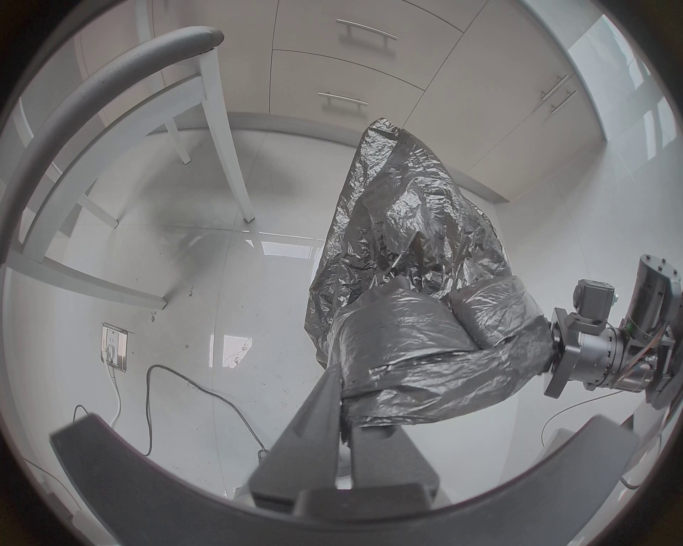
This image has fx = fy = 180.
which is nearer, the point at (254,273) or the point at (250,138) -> the point at (254,273)
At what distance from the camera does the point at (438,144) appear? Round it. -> 0.56 m
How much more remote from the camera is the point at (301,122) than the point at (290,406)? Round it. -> 0.17 m
